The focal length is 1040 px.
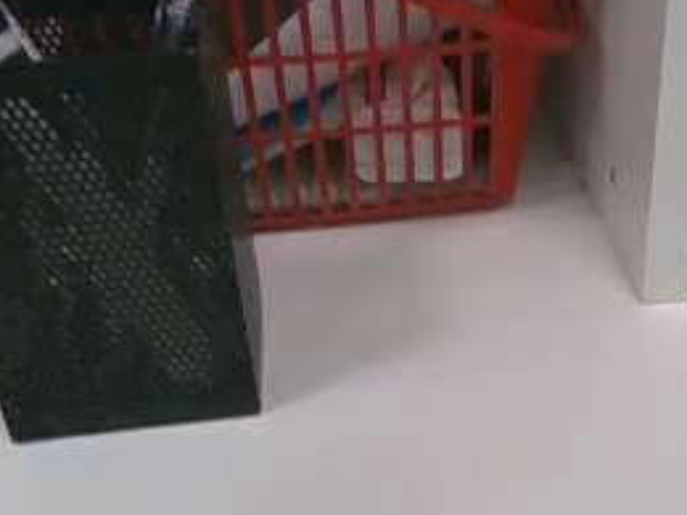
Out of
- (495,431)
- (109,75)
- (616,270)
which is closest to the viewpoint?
(109,75)

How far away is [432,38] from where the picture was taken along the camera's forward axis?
1.203 feet

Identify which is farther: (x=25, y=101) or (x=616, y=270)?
(x=616, y=270)

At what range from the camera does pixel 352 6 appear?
1.182 ft

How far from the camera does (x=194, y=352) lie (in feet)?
0.990

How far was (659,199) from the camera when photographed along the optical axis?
1.078 feet

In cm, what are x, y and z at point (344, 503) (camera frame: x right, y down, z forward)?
(0.1, 6.6, 27.7)

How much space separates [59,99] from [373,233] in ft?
0.546

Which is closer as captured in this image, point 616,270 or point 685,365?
point 685,365

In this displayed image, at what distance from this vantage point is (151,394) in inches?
12.09

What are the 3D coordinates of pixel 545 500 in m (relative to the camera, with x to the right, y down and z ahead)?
(0.054, 0.065, 0.270)

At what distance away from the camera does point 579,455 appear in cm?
28.3

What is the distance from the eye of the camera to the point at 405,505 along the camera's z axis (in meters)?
0.273

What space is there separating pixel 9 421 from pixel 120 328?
0.045m

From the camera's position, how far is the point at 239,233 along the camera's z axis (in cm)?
31.2

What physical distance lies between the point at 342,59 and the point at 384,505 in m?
0.166

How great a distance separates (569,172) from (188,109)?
8.63 inches

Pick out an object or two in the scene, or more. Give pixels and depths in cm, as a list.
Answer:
- pen holder [80,236]: 28.2 cm
- basket [347,9]: 36.1 cm
